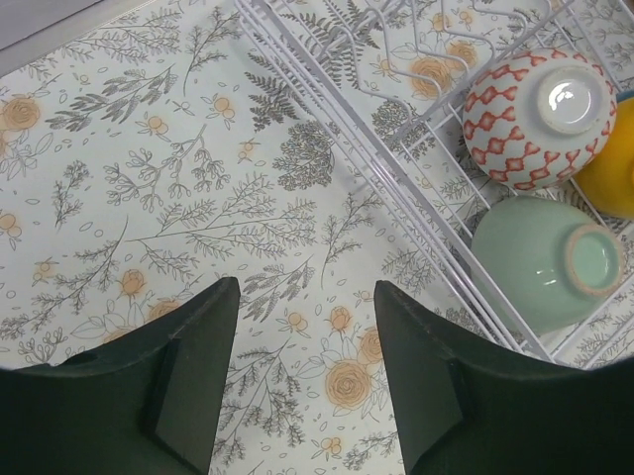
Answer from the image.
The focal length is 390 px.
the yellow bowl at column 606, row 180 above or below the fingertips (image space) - above
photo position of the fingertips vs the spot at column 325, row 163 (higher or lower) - lower
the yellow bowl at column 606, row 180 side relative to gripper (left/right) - right
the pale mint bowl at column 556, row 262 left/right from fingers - 7.1 inches right
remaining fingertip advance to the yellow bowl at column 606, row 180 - 6.7 inches
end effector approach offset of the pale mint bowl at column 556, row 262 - 3.3 inches
